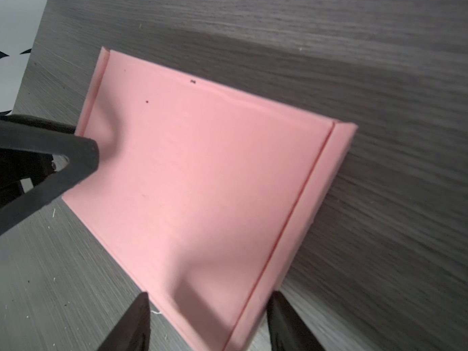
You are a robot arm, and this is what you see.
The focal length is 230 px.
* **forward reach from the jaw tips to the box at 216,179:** 2.5cm
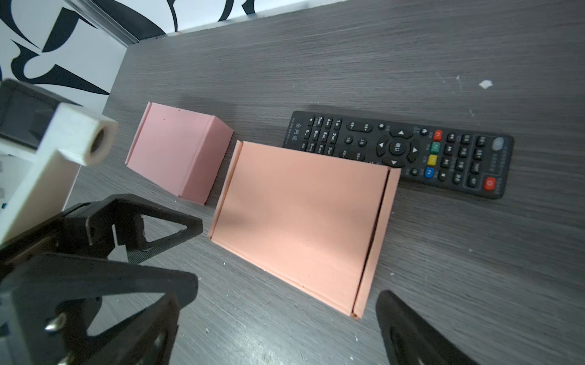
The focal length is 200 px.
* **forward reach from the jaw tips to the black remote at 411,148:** 9.9cm
